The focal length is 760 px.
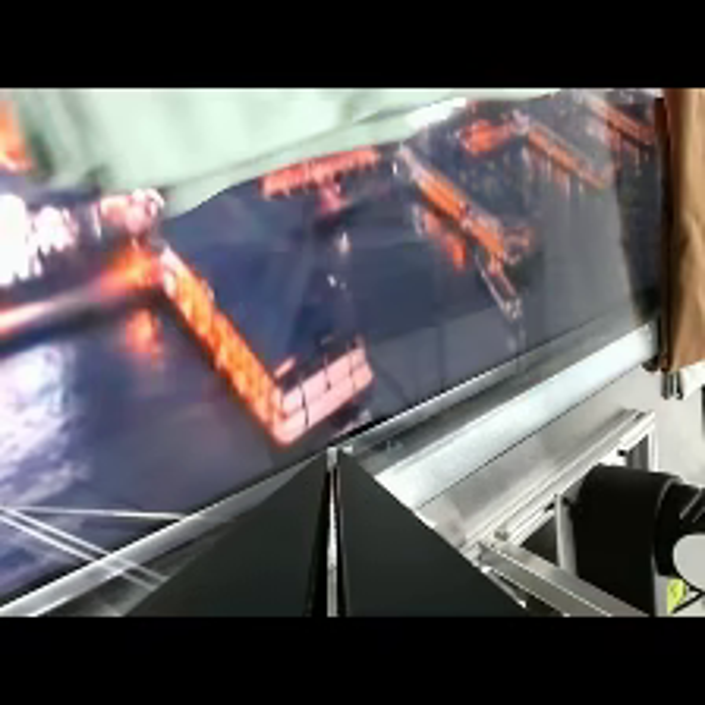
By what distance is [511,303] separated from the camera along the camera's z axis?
61.2 centimetres

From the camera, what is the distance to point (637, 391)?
0.84 metres

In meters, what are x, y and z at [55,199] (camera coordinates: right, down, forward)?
(-0.118, -0.071, 0.326)

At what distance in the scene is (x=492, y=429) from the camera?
0.60 metres

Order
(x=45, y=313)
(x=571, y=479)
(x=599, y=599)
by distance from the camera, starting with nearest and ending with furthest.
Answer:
(x=45, y=313), (x=599, y=599), (x=571, y=479)

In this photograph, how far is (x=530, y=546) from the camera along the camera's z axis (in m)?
0.63

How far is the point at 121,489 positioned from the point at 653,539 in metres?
0.47

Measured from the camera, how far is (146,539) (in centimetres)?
37.6

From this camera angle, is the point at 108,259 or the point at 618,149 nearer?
the point at 108,259

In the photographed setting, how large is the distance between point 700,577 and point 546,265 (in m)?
0.28

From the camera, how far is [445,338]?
1.817 feet

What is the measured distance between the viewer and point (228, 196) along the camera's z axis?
15.57 inches

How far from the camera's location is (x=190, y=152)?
0.38m

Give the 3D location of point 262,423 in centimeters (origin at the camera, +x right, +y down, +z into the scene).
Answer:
(-3.7, 3.3, 42.6)

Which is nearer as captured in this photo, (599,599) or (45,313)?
(45,313)

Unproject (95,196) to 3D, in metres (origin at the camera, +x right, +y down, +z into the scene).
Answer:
(-0.104, -0.076, 0.340)

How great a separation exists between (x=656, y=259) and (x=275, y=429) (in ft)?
1.91

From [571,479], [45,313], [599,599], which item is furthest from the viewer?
[571,479]

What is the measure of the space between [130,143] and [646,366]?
26.75 inches

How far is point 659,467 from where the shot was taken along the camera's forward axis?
2.920 ft

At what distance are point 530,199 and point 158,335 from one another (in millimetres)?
377

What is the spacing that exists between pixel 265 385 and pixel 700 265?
23.88 inches
